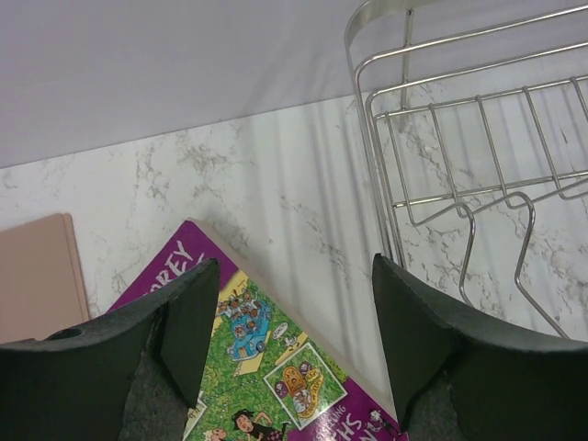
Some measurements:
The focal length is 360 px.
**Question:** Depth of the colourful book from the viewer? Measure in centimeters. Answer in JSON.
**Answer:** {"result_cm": 22.1}

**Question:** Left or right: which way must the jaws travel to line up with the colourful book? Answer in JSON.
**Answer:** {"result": "left"}

